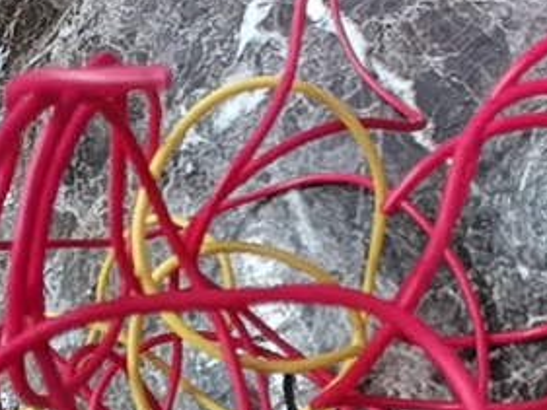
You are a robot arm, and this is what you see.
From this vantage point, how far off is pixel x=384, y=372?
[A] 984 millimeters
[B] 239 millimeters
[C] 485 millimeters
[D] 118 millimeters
D
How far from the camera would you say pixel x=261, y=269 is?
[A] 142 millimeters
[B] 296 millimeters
A
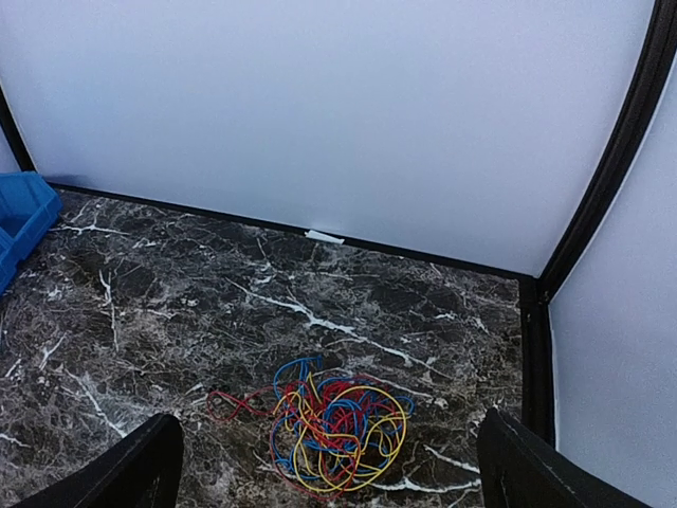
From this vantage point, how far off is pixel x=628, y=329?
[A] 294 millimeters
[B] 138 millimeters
A
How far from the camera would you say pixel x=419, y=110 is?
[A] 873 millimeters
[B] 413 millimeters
B
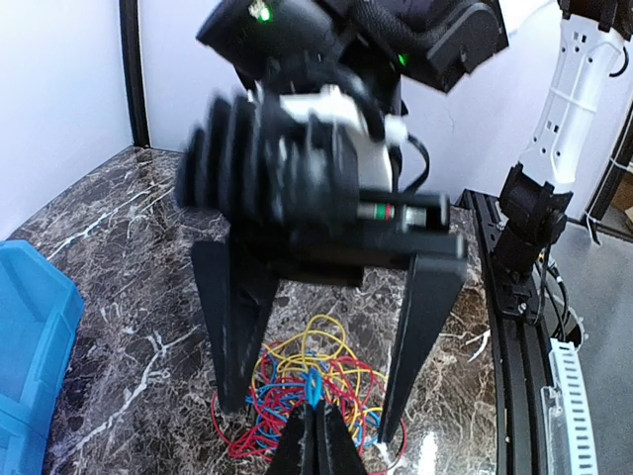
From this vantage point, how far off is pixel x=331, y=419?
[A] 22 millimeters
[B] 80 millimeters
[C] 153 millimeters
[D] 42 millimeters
B
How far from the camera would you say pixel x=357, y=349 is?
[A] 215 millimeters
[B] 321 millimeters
B
